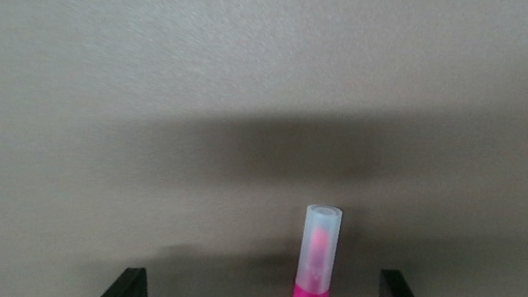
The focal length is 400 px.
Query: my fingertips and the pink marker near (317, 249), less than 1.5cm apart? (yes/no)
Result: No
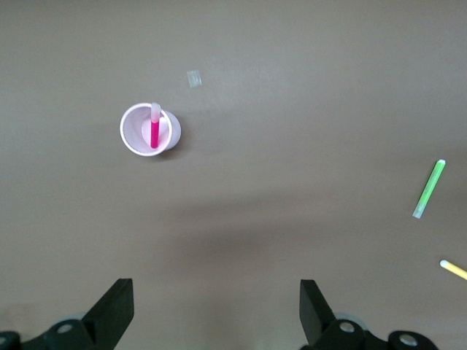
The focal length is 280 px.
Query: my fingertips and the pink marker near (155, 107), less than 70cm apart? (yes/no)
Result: Yes
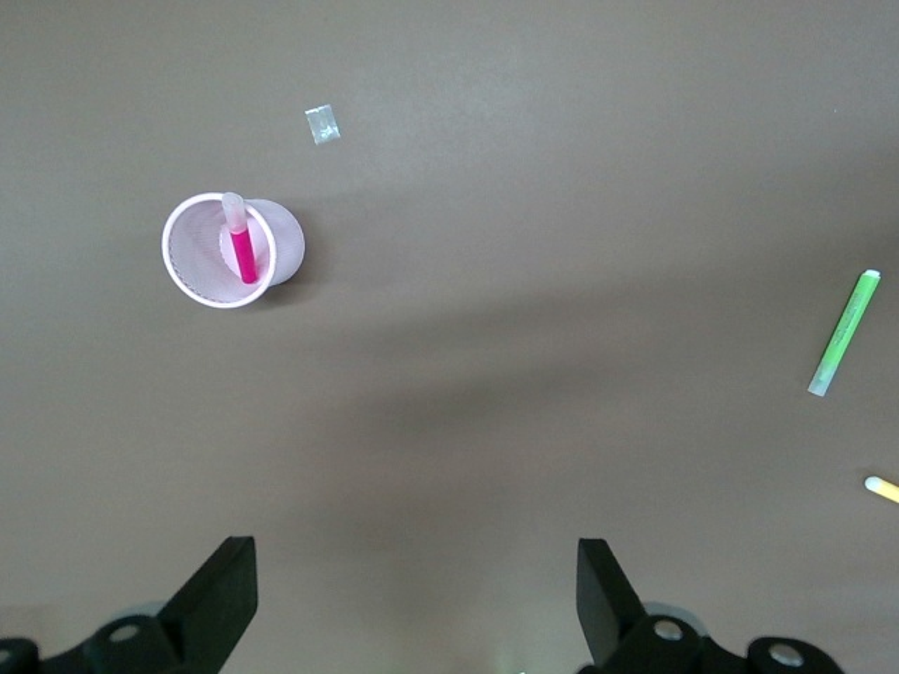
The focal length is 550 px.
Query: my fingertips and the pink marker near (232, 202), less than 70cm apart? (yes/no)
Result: Yes
